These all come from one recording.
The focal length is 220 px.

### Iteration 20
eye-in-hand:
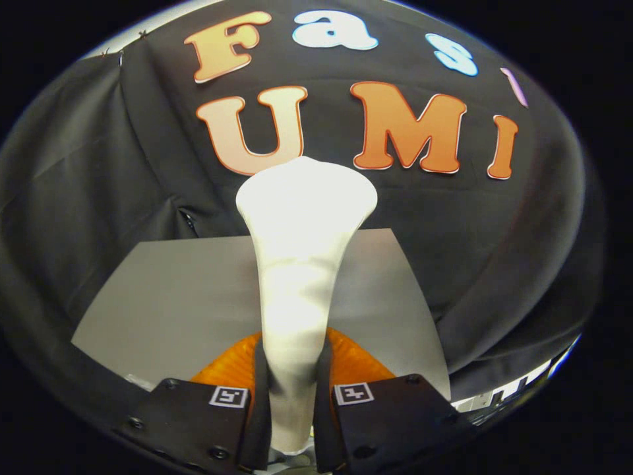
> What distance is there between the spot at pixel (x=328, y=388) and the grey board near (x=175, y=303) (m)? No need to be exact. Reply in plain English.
Straight-line distance, the spot at pixel (x=328, y=388) to the grey board near (x=175, y=303): 0.25 m.

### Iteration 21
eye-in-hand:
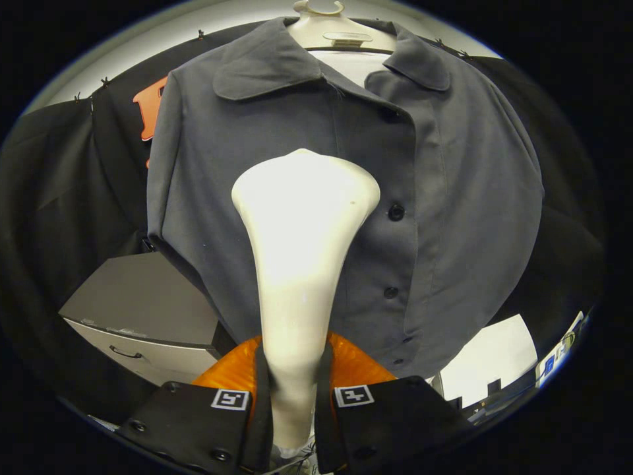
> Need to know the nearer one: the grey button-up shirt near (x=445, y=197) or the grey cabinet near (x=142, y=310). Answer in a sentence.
Weighing the grey button-up shirt near (x=445, y=197) against the grey cabinet near (x=142, y=310) for camera distance, the nearer is the grey button-up shirt.
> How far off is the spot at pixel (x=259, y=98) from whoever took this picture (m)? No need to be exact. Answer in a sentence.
From the viewpoint of this photo, the spot at pixel (x=259, y=98) is 0.14 m away.

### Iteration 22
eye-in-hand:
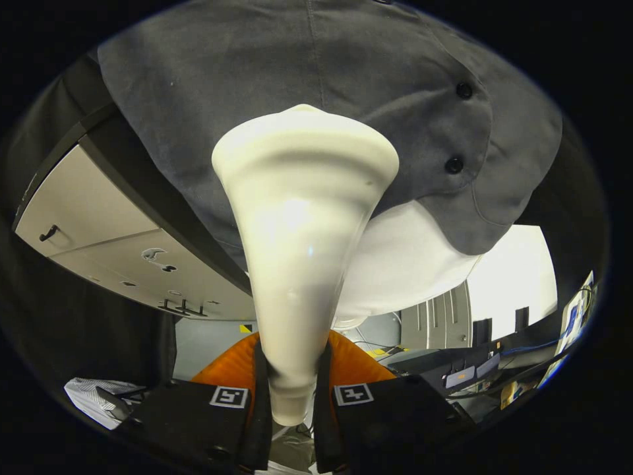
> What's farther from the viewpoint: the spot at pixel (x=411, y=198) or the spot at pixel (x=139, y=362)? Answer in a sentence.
Between the spot at pixel (x=411, y=198) and the spot at pixel (x=139, y=362), the greater distance from the camera belongs to the spot at pixel (x=139, y=362).
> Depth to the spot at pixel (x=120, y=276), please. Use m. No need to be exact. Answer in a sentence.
In this image, the depth of the spot at pixel (x=120, y=276) is roughly 0.35 m.
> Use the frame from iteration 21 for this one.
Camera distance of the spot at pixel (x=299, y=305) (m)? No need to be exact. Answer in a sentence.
Along the camera's viewing axis, the spot at pixel (x=299, y=305) is 0.10 m out.

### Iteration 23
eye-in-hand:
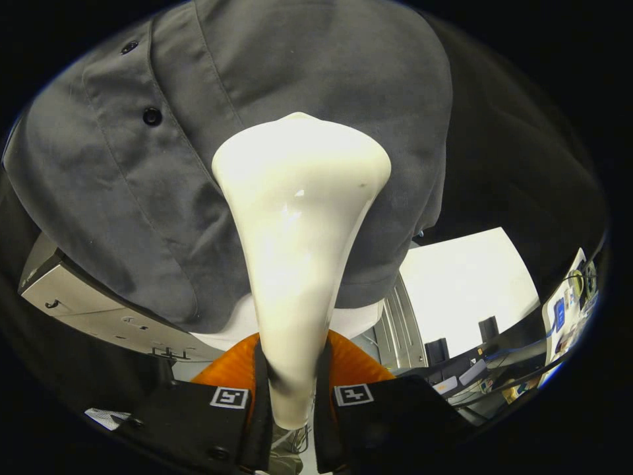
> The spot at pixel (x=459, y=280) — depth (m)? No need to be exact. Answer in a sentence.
The depth of the spot at pixel (x=459, y=280) is 0.54 m.
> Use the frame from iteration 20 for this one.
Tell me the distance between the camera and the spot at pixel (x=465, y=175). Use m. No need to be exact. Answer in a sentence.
Seen from the camera, the spot at pixel (x=465, y=175) lies at a depth of 0.57 m.
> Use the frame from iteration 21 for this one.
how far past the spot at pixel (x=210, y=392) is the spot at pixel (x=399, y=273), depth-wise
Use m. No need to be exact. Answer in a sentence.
The depth of the spot at pixel (x=399, y=273) exceeds that of the spot at pixel (x=210, y=392) by 0.15 m.
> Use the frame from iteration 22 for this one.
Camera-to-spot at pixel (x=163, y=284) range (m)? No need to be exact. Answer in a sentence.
The distance from the camera to the spot at pixel (x=163, y=284) is 0.40 m.
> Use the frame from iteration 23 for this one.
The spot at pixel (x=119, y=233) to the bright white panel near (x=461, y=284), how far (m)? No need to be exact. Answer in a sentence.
A straight line from the spot at pixel (x=119, y=233) to the bright white panel near (x=461, y=284) would be 0.75 m long.
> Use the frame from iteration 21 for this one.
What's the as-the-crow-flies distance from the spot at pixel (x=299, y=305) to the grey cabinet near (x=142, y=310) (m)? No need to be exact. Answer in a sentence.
The real-world distance between the spot at pixel (x=299, y=305) and the grey cabinet near (x=142, y=310) is approximately 0.37 m.
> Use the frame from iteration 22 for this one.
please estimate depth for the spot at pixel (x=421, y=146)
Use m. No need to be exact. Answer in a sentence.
The spot at pixel (x=421, y=146) lies at roughly 0.12 m from the camera.
